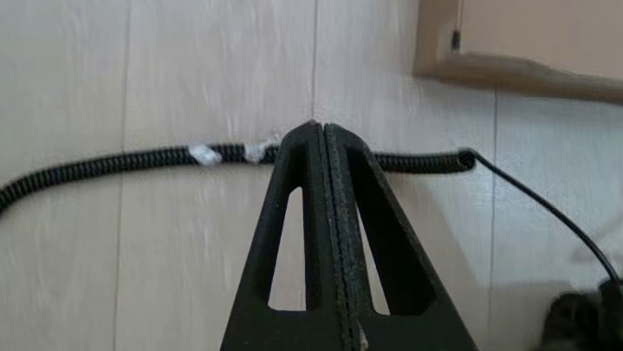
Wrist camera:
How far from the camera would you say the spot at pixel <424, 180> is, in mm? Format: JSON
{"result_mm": 646}

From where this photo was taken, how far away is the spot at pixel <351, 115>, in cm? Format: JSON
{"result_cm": 64.2}

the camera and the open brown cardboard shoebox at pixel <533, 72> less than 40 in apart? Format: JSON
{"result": true}

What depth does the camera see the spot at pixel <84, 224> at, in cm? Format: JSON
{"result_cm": 61.8}

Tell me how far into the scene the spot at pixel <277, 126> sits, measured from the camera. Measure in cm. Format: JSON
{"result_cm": 63.5}

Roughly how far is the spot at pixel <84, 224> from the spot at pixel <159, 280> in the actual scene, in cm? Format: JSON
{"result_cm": 10.6}

